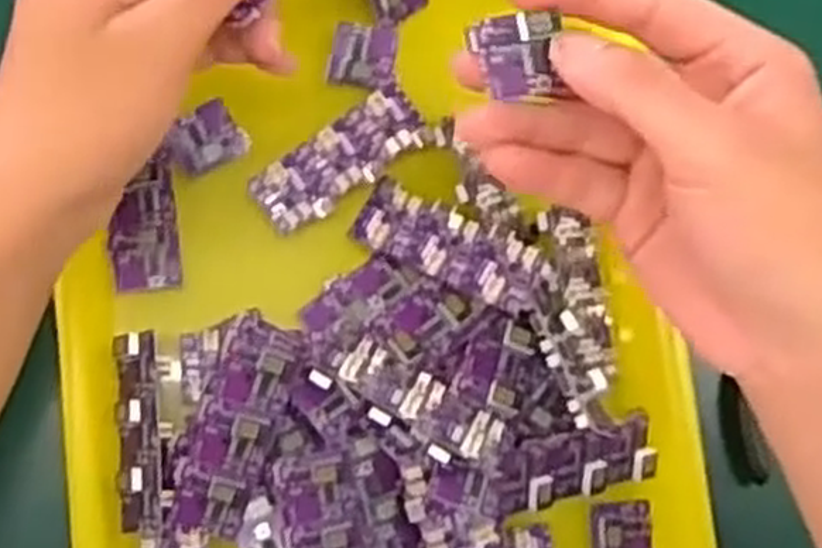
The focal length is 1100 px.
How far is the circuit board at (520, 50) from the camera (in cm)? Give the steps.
Edge pixels: (466, 32), (561, 32)
Actual size ≈ 2.9 cm
Size in the image = 561 − 466 = 95 px
Distance = focal length × actual size ÷ size in the image = 1100 × 2.9 ÷ 95 = 33.6 cm
